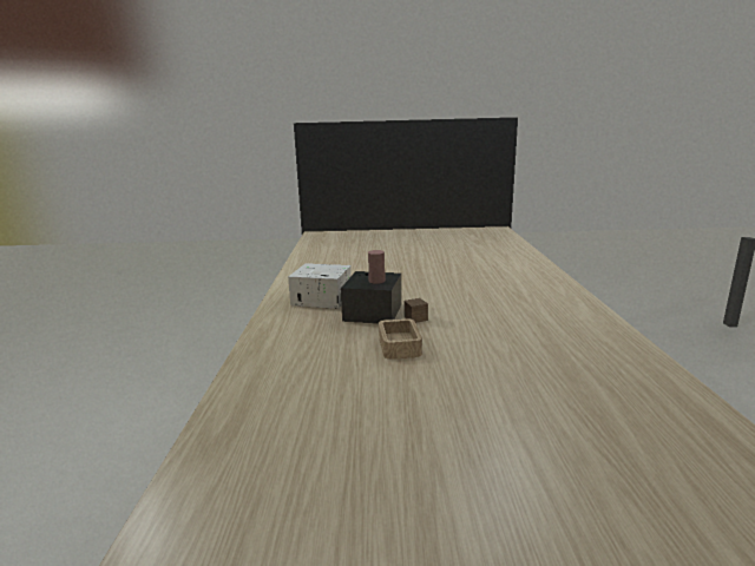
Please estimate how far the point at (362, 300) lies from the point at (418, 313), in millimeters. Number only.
124

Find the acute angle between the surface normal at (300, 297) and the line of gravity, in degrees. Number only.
90

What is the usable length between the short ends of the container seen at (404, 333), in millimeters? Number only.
90

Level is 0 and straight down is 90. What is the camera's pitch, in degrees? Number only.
18

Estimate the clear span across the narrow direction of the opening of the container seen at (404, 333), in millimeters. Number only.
57

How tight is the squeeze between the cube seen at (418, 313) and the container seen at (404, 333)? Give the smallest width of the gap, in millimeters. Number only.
56

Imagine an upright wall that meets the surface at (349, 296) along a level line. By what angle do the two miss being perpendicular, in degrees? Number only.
90

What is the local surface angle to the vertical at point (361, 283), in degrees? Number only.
89

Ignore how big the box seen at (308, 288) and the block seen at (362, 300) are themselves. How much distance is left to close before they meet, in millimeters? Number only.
28

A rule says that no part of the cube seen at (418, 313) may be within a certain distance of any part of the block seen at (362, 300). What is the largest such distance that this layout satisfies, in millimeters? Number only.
19

